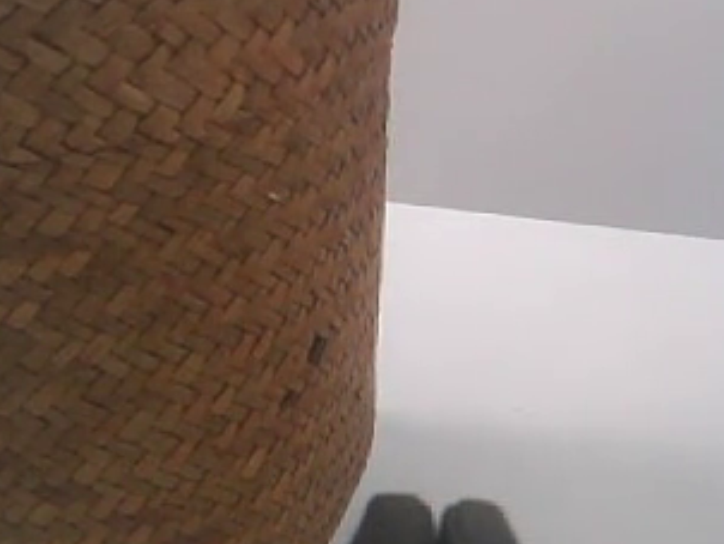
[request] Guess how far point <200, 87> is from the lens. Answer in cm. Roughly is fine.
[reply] about 27 centimetres
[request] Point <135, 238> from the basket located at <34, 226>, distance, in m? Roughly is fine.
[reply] about 0.02 metres
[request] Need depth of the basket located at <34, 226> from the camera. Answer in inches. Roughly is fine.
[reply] about 11 inches
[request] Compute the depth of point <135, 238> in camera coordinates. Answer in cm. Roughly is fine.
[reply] about 28 centimetres
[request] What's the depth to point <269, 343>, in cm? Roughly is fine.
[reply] about 32 centimetres
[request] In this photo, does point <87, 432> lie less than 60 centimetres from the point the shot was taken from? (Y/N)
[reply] Y
